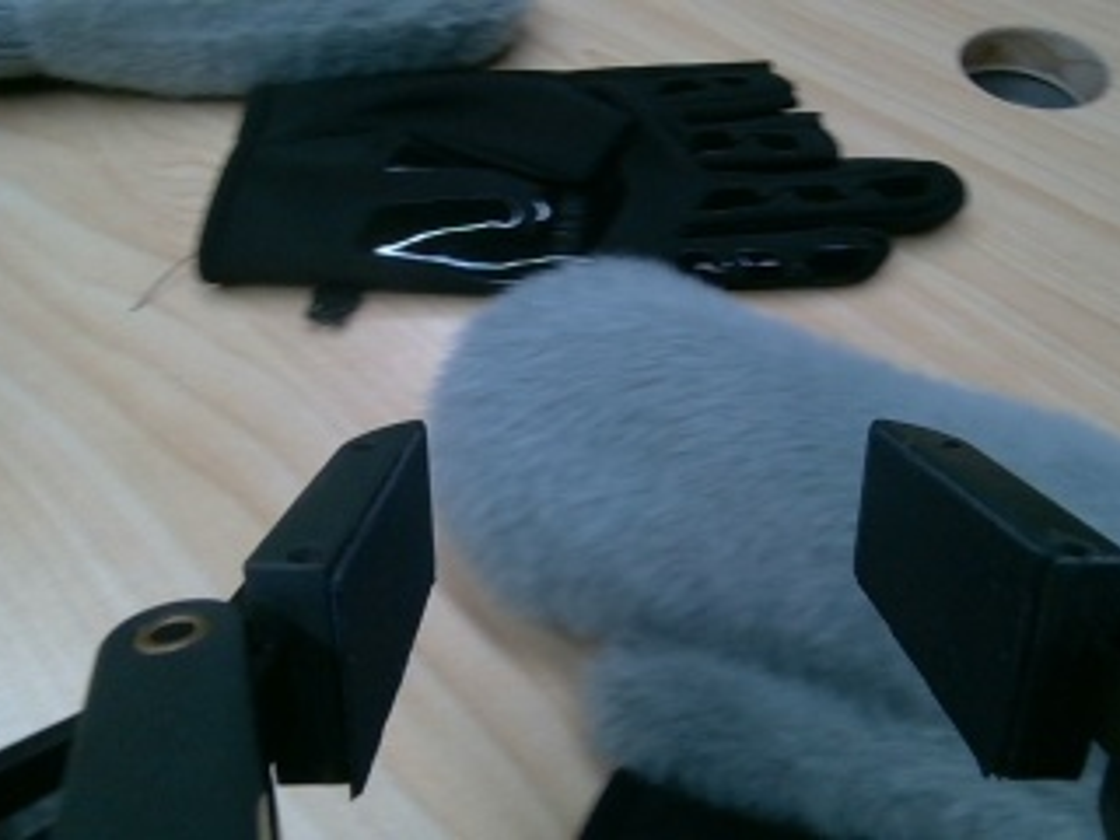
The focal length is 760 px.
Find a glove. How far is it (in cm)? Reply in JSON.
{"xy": [442, 183], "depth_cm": 22.2}
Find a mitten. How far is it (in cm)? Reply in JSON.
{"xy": [169, 47], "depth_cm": 25.2}
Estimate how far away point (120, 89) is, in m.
0.268
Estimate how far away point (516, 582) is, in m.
0.143
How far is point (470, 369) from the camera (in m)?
0.160
